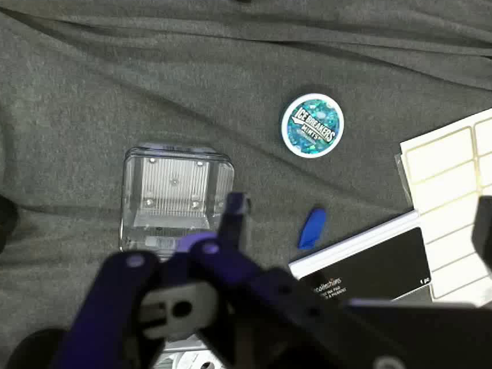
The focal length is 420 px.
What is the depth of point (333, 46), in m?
0.488
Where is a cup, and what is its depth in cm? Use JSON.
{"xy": [35, 351], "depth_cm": 46.1}
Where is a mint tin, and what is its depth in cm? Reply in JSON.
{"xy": [313, 125], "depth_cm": 49.8}
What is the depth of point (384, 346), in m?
0.073
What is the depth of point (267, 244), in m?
0.543
